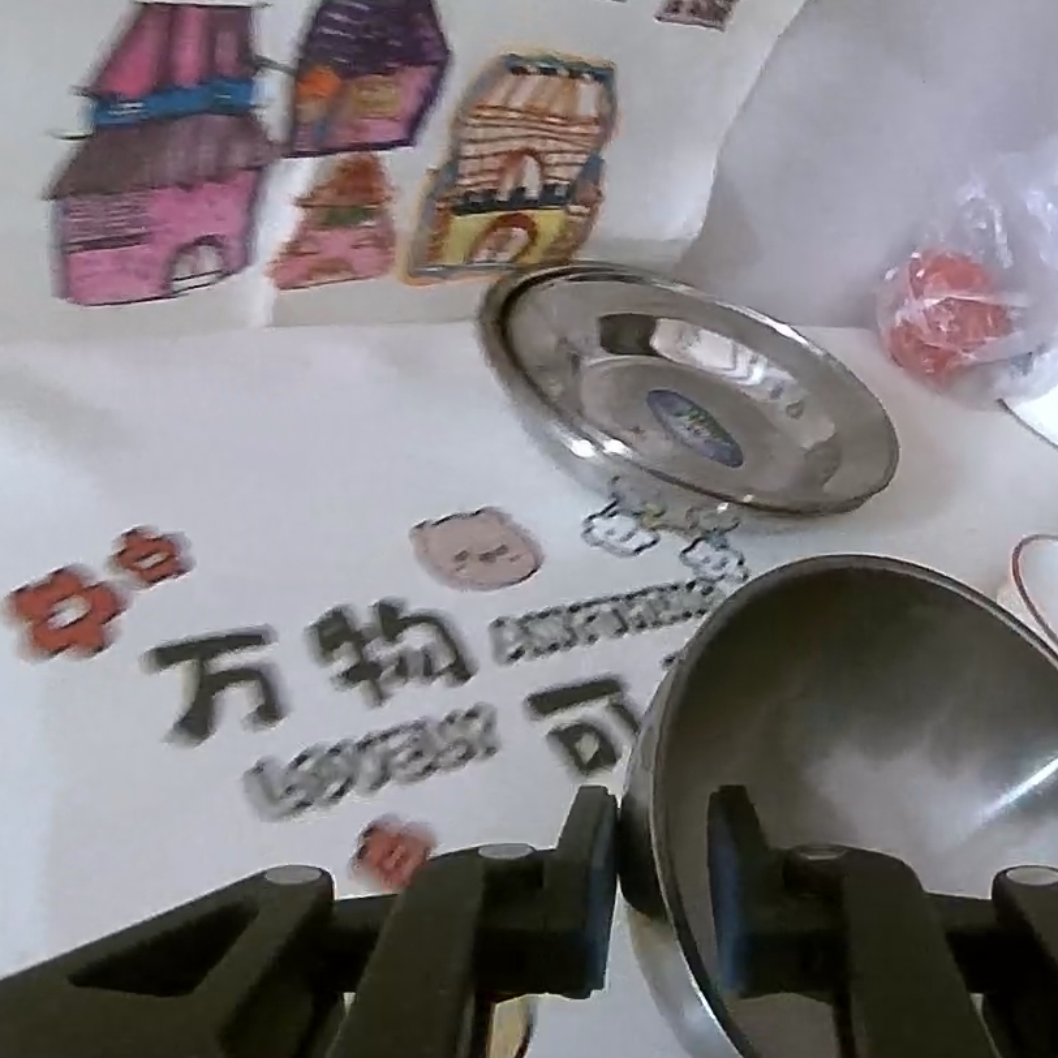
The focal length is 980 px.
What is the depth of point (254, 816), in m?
0.20
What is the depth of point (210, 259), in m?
0.31
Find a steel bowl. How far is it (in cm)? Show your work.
Position in the image: (670, 399)
Endpoints: (480, 331), (883, 486)
Apparent span = √((883 − 480)² + (486 − 331)²) = 432 px
True span ≈ 15.8 cm
Distance from the camera = focal length × true span / apparent span = 980 × 15.8 / 432 = 35.8 cm
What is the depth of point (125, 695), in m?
0.21
